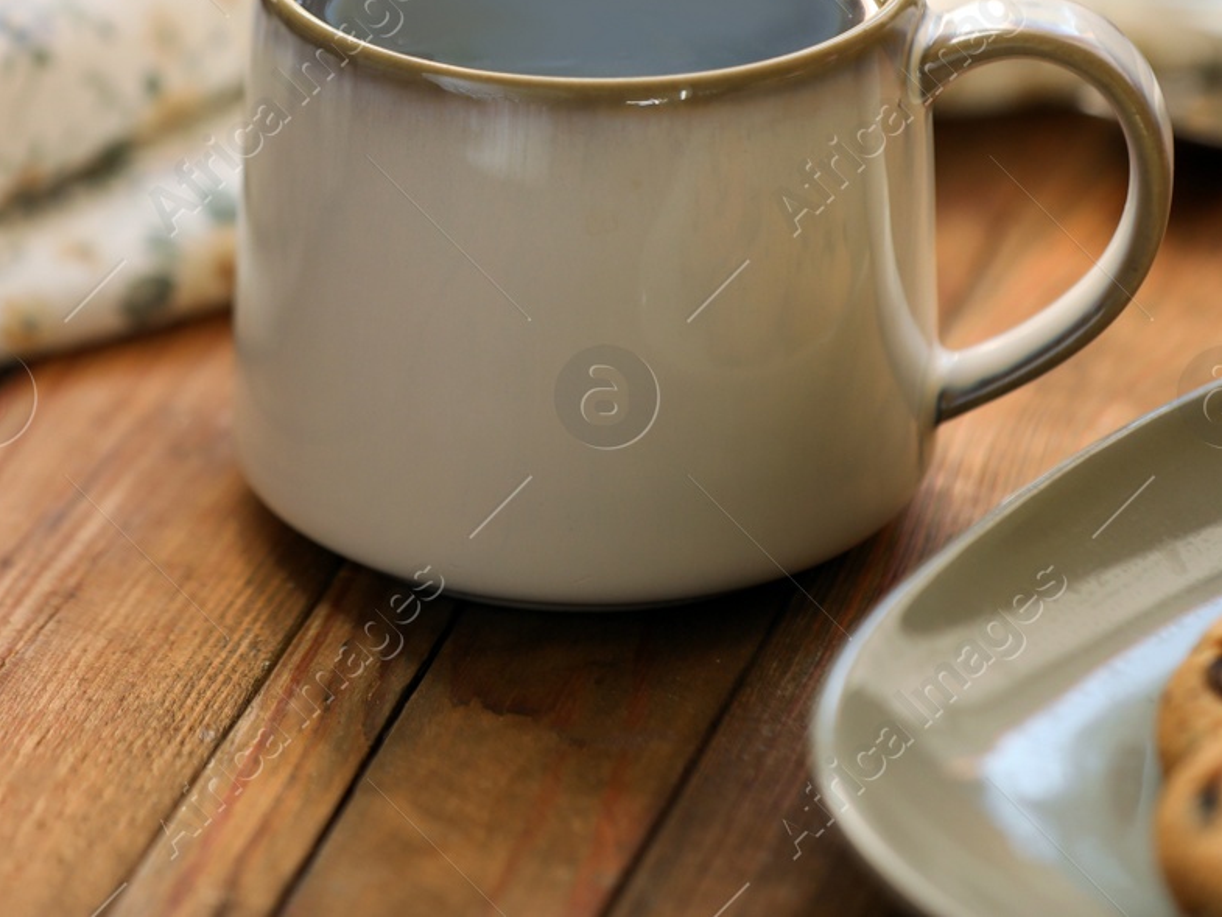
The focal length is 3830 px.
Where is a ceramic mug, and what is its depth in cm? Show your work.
Location: (626, 257)
Opposite edges: (237, 326), (1163, 161)
Span in the image = √((1163 − 237)² + (326 − 161)²) = 941 px
Actual span ≈ 11.8 cm
Distance = focal length × actual span / span in the image = 3830 × 11.8 / 941 = 48.0 cm
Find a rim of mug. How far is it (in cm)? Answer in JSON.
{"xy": [738, 77], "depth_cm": 46.4}
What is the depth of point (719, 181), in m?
0.469
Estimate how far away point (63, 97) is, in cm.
60.5
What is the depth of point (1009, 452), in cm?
53.8
